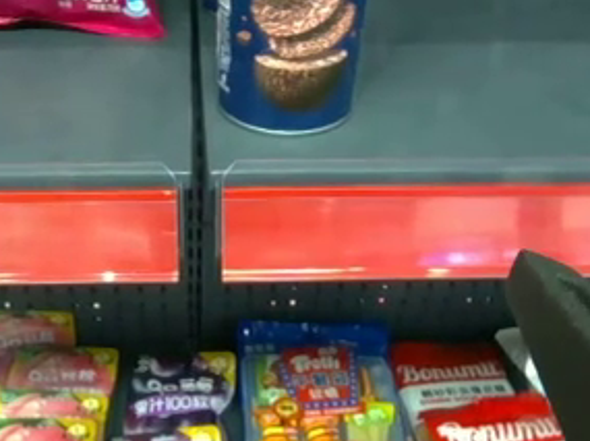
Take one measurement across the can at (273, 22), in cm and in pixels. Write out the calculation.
Physical span: about 6.3 cm
Endpoints: (216, 20), (360, 27)
Apparent span = sqrt((360 - 216)^2 + (27 - 20)^2) = 144 px
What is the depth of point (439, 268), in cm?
28.3
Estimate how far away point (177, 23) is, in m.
0.41
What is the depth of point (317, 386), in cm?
67.3
